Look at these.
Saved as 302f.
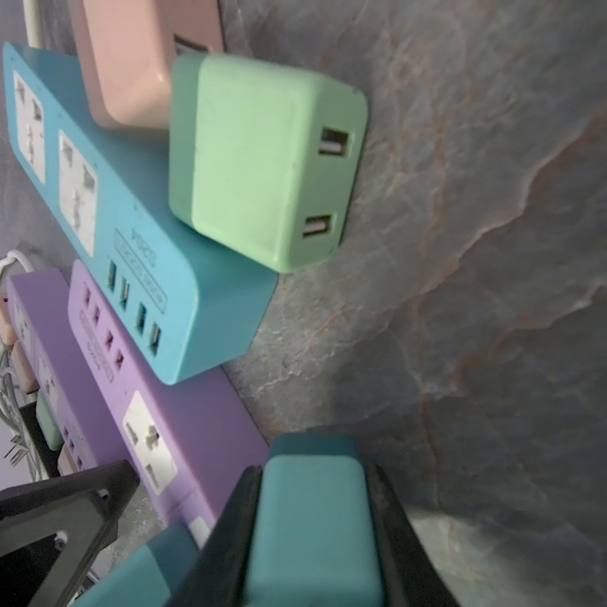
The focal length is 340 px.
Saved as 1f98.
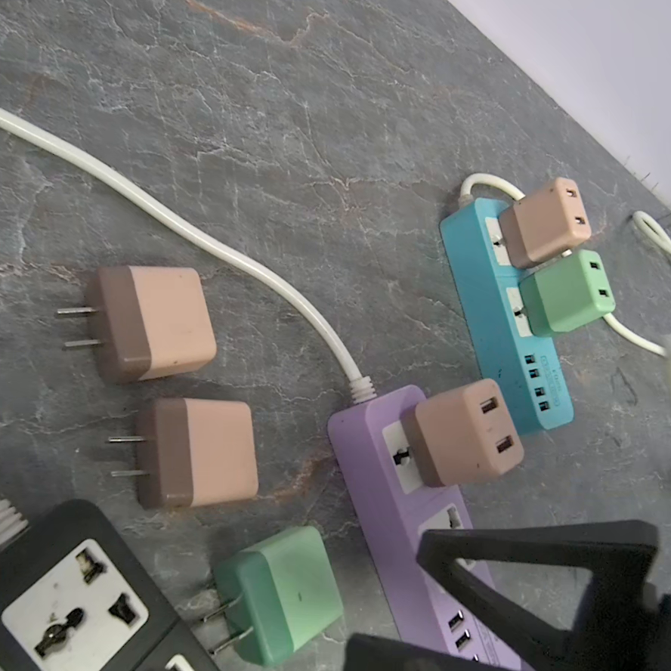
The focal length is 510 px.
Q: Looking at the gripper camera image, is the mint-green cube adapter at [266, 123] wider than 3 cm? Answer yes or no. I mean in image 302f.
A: yes
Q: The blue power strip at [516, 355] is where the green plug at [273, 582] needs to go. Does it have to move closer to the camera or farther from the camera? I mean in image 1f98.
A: farther
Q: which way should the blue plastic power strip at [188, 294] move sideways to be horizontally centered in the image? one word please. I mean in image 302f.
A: right
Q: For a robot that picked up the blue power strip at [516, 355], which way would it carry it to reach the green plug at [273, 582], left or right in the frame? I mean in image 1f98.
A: left
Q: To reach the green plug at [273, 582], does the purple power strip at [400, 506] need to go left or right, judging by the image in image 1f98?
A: left
